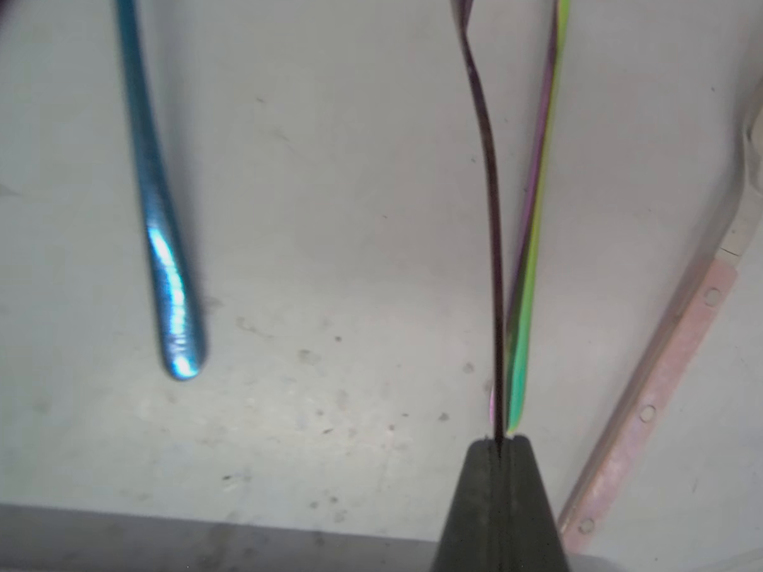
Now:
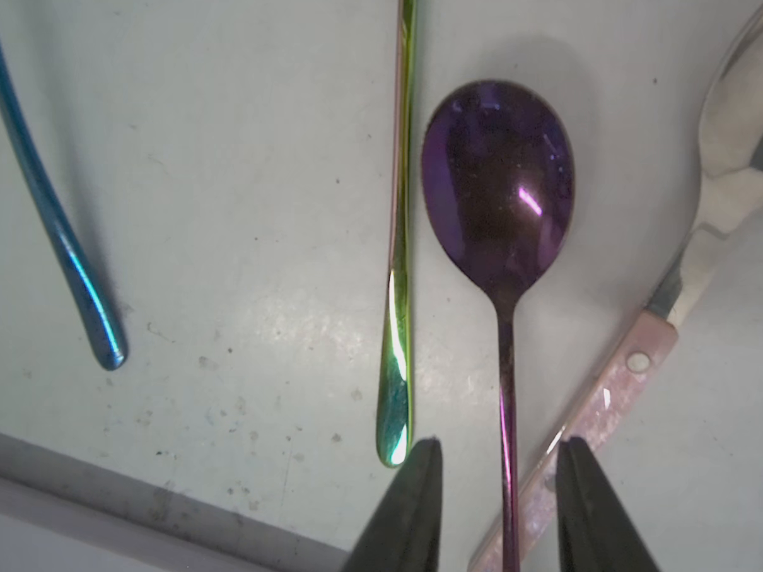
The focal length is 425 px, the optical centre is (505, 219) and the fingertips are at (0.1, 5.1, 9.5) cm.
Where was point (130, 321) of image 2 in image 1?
[215, 319]
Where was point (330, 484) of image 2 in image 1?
[432, 470]
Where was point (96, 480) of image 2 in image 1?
[124, 536]
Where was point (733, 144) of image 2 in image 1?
out of view
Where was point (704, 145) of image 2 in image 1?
[754, 133]
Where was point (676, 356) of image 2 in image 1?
[735, 290]
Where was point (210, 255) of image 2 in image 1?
[330, 236]
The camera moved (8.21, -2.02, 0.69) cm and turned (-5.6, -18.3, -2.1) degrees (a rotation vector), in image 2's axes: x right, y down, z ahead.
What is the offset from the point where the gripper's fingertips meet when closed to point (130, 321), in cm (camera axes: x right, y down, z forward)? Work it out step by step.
Same point in image 1: (215, 319)
Lens distortion: small
Corrected for the turn = (215, 319) rotated by (5.6, 18.3, 2.1) degrees = (384, 258)
Parallax in x = 384 − 130 = 254 px
Pixels from centre = 384 − 505 = -121 px
Depth = (focal length × move right − pixels from centre × move ahead) / parallax = (425 × 8.21 − (-121) × 0.69) / 254 = (3489.25 − (-83.49)) / 254 = 3572.74 / 254 = 14.1 cm
Right of the camera ≈ -12.5 cm
Down from the camera ≈ 3.2 cm
Offset = (right, down, depth) − fingertips = (-12.5, 3.2, 14.1) − (0.1, 5.1, 9.5) = (-12.6, -1.9, 4.6) cm
Would the fingertips close on that exact spot? no
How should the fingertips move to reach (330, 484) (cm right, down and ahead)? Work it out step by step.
Same point in image 1: (432, 470)
Lens distortion: small
Corrected for the turn = (432, 470) rotated by (5.6, 18.3, 2.1) degrees = (561, 415)
Parallax in x = 561 − 330 = 231 px
Pixels from centre = 561 − 505 = 56 px
Depth = (focal length × move right − pixels from centre × move ahead) / parallax = (425 × 8.21 − 56 × 0.69) / 231 = (3489.25 − 38.64) / 231 = 3450.61 / 231 = 14.9 cm
Right of the camera ≈ -6.1 cm
Down from the camera ≈ 8.7 cm
Offset = (right, down, depth) − fingertips = (-6.1, 8.7, 14.9) − (0.1, 5.1, 9.5) = (-6.2, 3.6, 5.4) cm
Would the fingertips close on that exact spot? no
